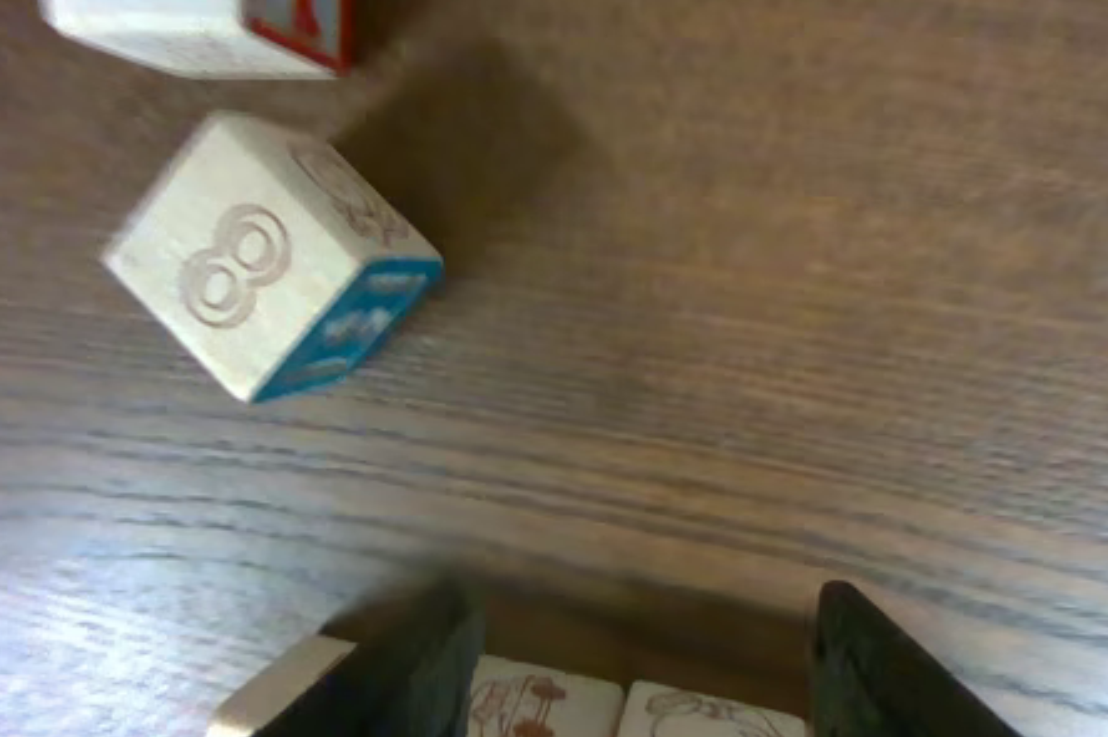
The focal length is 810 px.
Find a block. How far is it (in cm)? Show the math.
Pixel: (265, 252)
Edge pixels: (173, 162), (367, 355)
Size in the image = √((367 - 173)² + (355 - 162)²) = 274 px
Actual size ≈ 4.1 cm
Distance from the camera = focal length × actual size / size in the image = 810 × 4.1 / 274 = 12.1 cm
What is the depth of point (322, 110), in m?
0.14
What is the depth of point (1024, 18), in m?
0.13
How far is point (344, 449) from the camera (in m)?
0.15
